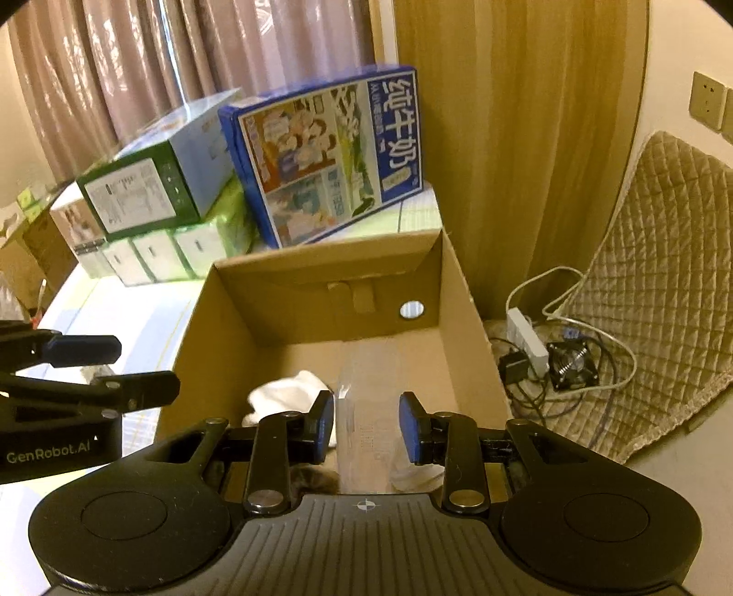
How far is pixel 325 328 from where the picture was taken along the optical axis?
365mm

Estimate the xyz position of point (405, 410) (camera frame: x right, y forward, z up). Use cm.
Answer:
(1.4, 11.6, -3.2)

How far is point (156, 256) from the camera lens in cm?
45.9

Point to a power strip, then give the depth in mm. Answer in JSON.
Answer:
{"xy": [526, 337], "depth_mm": 643}

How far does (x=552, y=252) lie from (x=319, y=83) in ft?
2.130

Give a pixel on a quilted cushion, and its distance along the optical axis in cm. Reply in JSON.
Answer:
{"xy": [650, 284], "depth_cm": 46.3}

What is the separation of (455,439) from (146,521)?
0.072 meters

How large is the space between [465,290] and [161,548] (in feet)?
0.763

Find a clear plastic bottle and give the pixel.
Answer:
[369, 404]

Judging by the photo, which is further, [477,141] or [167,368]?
[477,141]

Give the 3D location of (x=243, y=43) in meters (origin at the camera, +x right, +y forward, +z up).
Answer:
(-0.477, 0.971, 1.078)

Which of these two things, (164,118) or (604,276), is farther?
(604,276)

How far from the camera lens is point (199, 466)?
6.3cm

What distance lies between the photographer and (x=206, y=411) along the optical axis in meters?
0.249

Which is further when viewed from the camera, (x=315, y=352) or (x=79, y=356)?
(x=315, y=352)

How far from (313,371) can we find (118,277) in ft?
1.553

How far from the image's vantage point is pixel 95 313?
478mm

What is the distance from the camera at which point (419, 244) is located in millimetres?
290

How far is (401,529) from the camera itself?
5.0cm

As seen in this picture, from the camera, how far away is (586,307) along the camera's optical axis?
670 mm
